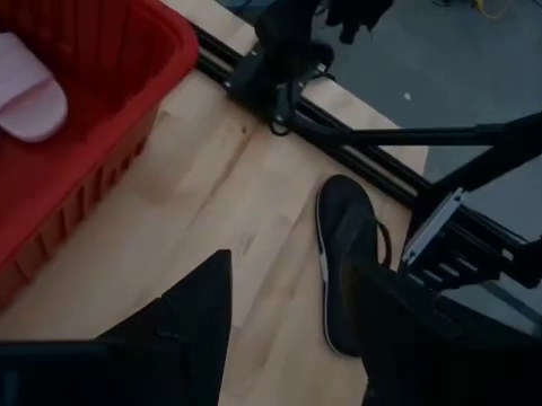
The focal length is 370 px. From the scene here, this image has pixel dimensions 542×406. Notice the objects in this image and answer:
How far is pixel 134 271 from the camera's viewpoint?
461 millimetres

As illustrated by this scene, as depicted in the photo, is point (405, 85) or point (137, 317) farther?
point (405, 85)

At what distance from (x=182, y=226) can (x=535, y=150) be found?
0.506 meters

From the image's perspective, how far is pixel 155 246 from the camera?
0.486 metres

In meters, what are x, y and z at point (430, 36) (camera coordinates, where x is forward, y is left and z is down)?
(2.843, -1.217, -1.273)

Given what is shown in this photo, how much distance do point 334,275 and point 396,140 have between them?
0.244 m

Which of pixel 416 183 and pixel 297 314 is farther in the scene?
pixel 416 183

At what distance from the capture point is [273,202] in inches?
23.53

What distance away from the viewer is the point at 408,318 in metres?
0.069

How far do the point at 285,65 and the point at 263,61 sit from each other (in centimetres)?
4.1

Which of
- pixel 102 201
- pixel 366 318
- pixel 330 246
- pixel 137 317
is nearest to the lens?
pixel 137 317

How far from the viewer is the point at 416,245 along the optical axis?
0.653 metres

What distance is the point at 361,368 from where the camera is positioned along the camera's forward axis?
1.750ft

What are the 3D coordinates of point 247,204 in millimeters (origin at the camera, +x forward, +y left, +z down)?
(577, 37, 3)

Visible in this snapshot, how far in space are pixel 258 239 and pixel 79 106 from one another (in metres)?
0.319

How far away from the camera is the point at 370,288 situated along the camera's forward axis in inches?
3.32

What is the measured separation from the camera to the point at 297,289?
548 millimetres

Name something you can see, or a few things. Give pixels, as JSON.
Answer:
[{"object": "black slide", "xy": [349, 259]}]
